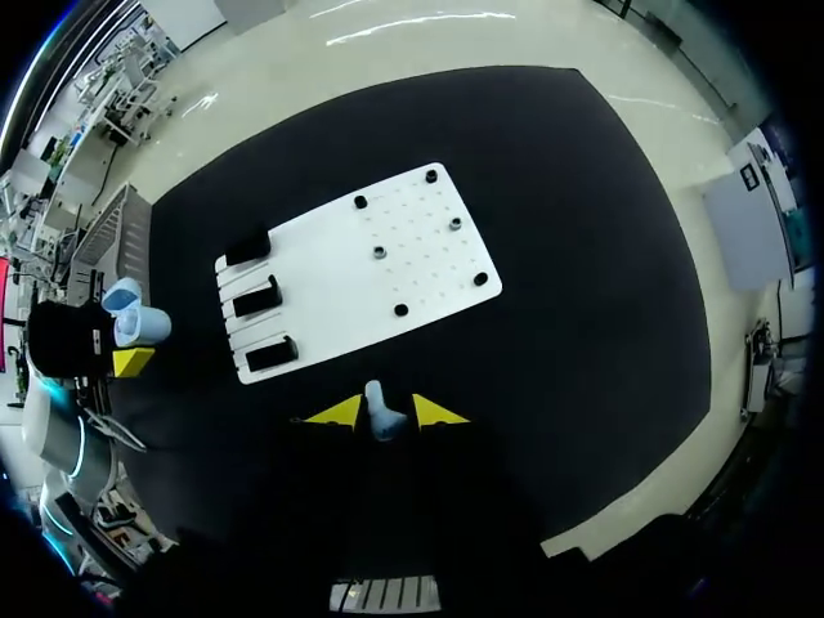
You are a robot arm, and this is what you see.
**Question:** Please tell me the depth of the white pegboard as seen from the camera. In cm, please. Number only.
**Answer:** 26.4

